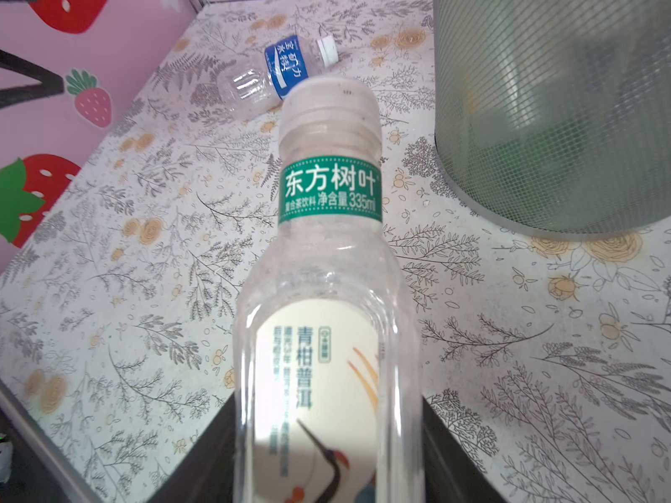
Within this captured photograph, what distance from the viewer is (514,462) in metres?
0.199

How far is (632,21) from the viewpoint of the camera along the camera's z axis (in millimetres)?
100

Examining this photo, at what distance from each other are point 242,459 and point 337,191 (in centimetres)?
7.2

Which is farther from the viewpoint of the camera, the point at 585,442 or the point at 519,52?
the point at 585,442

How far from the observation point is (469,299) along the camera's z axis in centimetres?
24.5

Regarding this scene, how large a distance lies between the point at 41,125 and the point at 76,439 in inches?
19.16

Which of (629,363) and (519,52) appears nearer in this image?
(519,52)

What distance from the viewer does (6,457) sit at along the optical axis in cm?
28.7

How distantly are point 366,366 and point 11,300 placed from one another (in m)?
0.584

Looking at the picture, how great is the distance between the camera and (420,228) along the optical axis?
0.919 ft

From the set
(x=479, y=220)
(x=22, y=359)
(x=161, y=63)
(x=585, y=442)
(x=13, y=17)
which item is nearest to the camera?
(x=585, y=442)

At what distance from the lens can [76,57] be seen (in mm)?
483

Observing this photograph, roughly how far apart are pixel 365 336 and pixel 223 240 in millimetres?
306

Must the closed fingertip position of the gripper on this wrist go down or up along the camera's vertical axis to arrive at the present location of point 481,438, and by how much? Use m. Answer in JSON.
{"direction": "down", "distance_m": 0.077}

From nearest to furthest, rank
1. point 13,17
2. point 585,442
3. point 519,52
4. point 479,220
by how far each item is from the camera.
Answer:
1. point 519,52
2. point 585,442
3. point 479,220
4. point 13,17

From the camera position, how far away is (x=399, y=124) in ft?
1.100

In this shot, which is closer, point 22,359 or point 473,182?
point 473,182

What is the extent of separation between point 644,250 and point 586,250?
0.037 meters

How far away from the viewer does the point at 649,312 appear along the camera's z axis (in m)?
0.211

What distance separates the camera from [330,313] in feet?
0.233

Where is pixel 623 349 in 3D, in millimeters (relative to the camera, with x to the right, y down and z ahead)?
(204, 65, 207)

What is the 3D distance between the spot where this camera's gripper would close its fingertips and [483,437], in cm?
17.5

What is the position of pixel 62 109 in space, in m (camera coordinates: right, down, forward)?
(-0.489, -0.238, 0.484)

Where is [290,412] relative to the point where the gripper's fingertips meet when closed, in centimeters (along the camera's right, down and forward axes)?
(-0.7, -1.2, -2.7)

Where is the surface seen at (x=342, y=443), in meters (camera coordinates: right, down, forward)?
(0.001, 0.041, 0.066)

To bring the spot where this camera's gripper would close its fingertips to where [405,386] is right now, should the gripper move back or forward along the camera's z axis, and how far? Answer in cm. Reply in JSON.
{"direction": "back", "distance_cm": 2.1}
